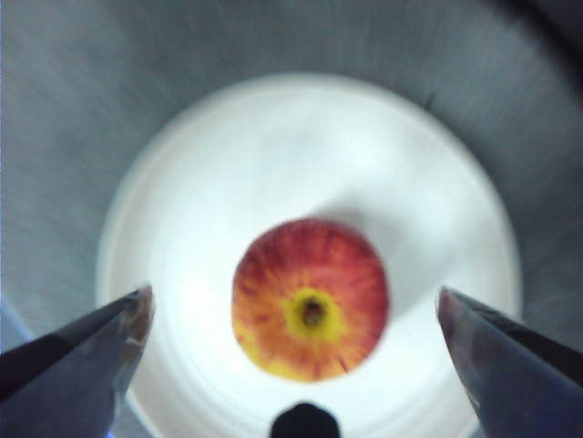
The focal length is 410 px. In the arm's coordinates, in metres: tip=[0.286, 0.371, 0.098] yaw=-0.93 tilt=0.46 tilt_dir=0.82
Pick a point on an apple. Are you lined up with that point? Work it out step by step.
Apple: at (311, 289)
Where the gripper would land: (302, 291)
Offset right in the picture ≈ 0.003 m
Offset up in the picture ≈ 0.001 m
Picture right, in the arm's axes = (cos(yaw), sin(yaw)) = (cos(-0.93), sin(-0.93)) = (0.598, -0.802)
Picture up, in the arm's axes = (-sin(yaw), cos(yaw)) = (0.802, 0.598)
Move = offset right · picture right + offset up · picture up = 0.003 · (0.598, -0.802) + 0.001 · (0.802, 0.598) = (0.003, -0.002) m
New position = tip + move = (0.286, 0.371) + (0.003, -0.002) = (0.289, 0.369) m
Distance to move = √(0.003² + (-0.002)²) = 0.004 m
Lined up (within 0.02 m)? 0.004 < 0.02, so yes
